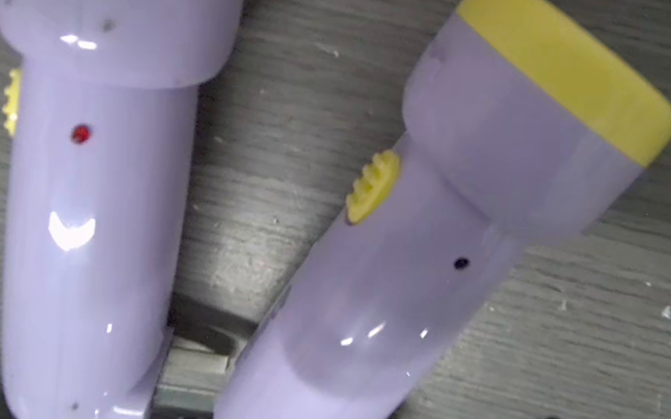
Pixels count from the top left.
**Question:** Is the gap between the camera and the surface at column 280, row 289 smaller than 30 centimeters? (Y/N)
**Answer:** Y

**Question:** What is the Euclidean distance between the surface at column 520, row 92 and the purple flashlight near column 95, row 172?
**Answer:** 8.1 centimeters

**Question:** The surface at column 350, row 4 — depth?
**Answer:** 12.3 centimeters

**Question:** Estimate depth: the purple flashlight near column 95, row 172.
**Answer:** 10.7 centimeters

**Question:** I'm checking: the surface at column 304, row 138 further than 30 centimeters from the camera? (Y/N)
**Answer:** N

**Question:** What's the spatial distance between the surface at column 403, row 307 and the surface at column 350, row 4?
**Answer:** 6.7 centimeters

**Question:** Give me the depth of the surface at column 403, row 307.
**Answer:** 10.6 centimeters

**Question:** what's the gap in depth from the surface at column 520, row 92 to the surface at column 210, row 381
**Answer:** 8.7 centimeters

